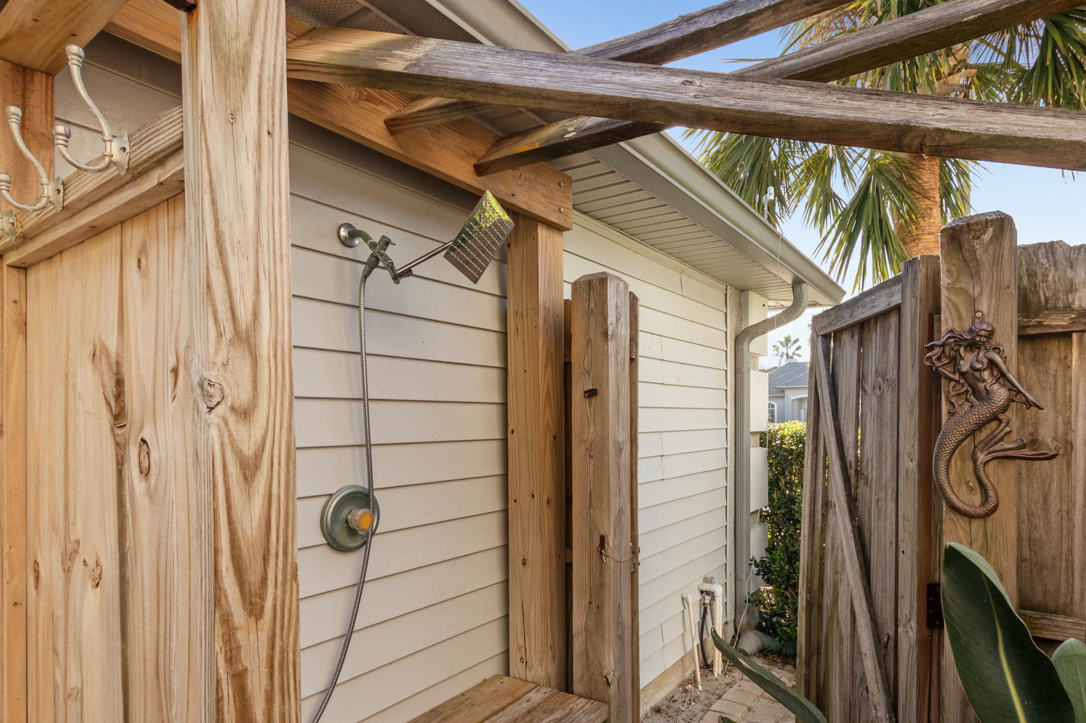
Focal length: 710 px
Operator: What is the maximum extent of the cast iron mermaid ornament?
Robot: Best guess, 0.42 meters.
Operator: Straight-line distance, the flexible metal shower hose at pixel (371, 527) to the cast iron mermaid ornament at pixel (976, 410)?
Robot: Around 1.39 meters.
